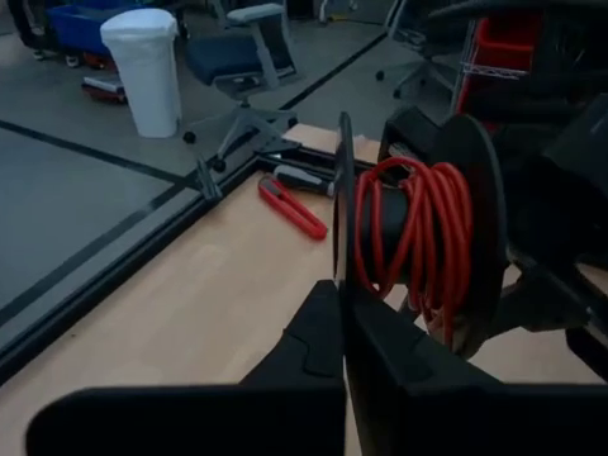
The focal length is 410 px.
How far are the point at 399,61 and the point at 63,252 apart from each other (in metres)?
3.029

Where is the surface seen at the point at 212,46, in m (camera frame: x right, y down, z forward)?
(-0.466, -0.923, 2.087)

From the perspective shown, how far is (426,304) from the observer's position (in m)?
0.125

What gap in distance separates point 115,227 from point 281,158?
1409 mm

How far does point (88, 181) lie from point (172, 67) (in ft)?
2.638

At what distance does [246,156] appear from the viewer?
661 mm

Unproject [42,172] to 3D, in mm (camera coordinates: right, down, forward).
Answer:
(-1391, -292, 2183)

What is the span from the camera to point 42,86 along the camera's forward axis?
3146 mm

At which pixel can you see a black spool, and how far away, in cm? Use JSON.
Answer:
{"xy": [485, 215], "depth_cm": 10.9}

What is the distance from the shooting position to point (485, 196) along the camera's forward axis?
111 millimetres

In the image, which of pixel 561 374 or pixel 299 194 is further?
pixel 299 194

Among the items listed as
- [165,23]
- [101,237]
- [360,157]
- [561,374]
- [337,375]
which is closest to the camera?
[337,375]

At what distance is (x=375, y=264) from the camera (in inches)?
4.59

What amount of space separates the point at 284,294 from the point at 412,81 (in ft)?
9.810

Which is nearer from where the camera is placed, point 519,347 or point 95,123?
point 519,347

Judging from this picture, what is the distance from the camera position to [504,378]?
14.74 inches

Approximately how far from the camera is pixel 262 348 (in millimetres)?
402

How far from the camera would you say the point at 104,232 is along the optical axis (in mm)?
1790
